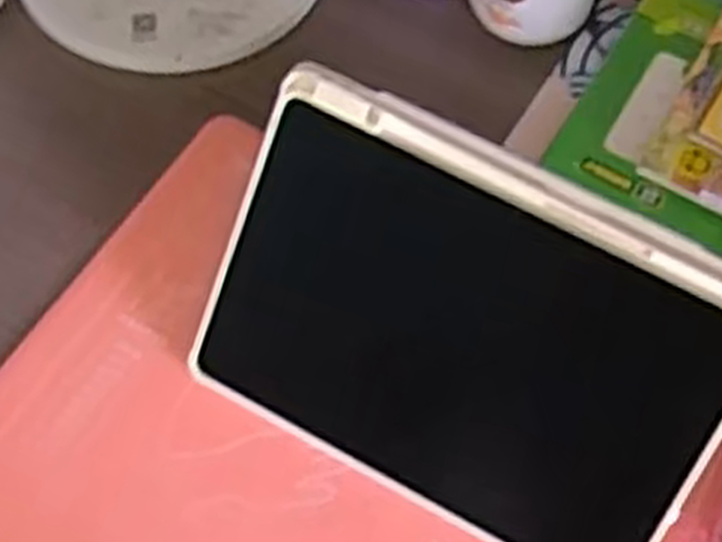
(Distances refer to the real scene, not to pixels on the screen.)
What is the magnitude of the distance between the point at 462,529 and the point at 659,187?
23.2 cm

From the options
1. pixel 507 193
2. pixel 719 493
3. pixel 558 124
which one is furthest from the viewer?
pixel 558 124

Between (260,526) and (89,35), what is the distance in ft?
1.07

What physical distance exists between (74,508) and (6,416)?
6.5cm

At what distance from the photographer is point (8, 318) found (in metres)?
0.72

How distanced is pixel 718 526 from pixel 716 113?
23.6cm

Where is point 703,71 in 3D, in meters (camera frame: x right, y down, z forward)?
(0.213, -0.124, 0.704)

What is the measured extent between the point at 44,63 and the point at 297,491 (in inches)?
12.25

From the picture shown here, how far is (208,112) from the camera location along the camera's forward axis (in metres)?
0.74

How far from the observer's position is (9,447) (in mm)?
629

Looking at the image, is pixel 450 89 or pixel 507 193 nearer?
pixel 507 193

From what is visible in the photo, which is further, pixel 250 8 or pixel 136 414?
pixel 250 8

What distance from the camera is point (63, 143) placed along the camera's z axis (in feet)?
2.36

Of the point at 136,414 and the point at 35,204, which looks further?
the point at 35,204

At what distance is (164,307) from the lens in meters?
0.67

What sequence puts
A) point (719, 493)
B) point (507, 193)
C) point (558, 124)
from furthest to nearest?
1. point (558, 124)
2. point (719, 493)
3. point (507, 193)

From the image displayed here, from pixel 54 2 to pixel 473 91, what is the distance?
0.28 meters

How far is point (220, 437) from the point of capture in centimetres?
63.4

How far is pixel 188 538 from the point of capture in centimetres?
61.5

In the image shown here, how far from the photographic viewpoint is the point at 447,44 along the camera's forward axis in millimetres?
763

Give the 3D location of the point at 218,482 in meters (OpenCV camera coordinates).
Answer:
(-0.076, 0.114, 0.626)

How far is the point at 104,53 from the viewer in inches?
28.47

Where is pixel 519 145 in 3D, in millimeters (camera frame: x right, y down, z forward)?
(100, -79, 717)
